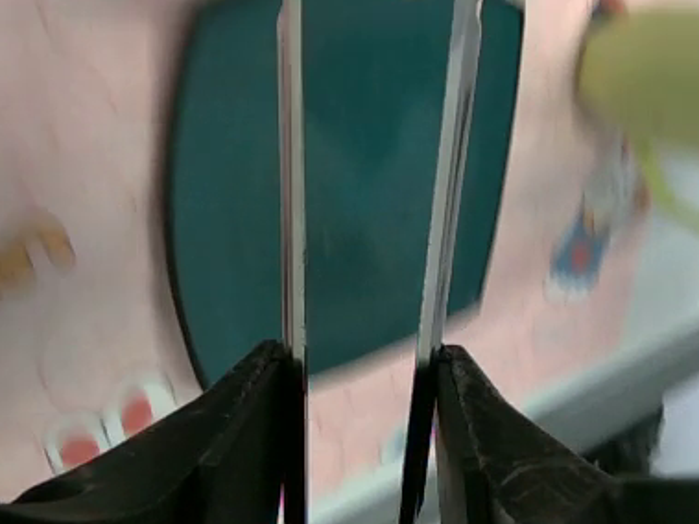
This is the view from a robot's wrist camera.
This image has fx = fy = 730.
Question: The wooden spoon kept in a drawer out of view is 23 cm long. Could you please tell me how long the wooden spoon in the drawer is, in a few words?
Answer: 23 cm long

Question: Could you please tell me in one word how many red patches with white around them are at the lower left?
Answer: Two

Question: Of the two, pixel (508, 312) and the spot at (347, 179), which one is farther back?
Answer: Pixel (508, 312)

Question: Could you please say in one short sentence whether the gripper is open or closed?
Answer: The gripper is open.

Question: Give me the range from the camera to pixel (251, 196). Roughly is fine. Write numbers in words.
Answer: Twenty-nine centimetres

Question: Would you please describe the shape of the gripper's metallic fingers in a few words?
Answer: Long, thin and straight

